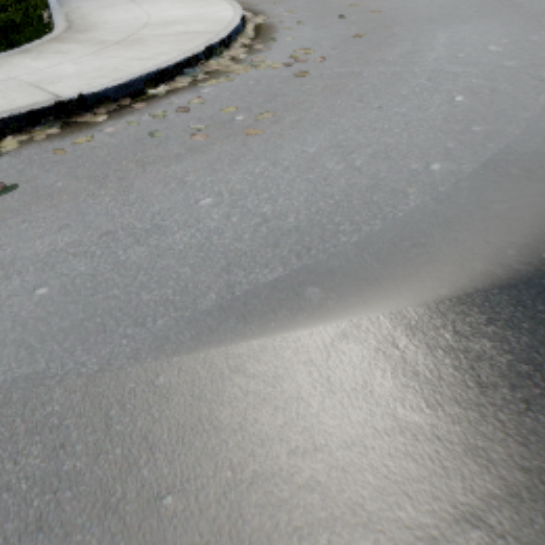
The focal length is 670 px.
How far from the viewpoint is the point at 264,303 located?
3.60 metres

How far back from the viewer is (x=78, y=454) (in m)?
2.73

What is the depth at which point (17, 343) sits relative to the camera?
11.0 ft

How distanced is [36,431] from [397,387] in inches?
61.2

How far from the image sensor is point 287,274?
384 centimetres

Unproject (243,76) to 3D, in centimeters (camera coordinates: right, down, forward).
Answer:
(-35, -224, 743)

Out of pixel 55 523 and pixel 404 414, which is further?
pixel 404 414

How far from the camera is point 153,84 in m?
7.18

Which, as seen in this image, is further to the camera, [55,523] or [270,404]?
[270,404]

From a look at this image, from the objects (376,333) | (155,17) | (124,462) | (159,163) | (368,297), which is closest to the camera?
(124,462)

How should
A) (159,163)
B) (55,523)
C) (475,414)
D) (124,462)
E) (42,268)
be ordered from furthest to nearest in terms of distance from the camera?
(159,163) → (42,268) → (475,414) → (124,462) → (55,523)

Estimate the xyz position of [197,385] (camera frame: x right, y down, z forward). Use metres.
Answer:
(-0.36, 0.50, 3.07)

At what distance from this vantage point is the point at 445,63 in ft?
23.9

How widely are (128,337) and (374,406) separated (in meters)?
1.23

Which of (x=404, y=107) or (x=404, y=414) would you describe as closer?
(x=404, y=414)

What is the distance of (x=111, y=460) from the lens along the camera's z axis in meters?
2.70

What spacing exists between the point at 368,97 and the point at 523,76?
4.89 feet

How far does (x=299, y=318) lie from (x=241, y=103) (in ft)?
12.0

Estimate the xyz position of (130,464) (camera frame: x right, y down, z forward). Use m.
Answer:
(-0.58, 0.75, 2.69)

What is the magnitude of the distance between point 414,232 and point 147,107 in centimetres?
357

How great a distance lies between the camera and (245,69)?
7.62 meters

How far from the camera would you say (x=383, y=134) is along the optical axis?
18.4 ft

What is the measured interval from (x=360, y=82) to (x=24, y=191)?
12.0ft
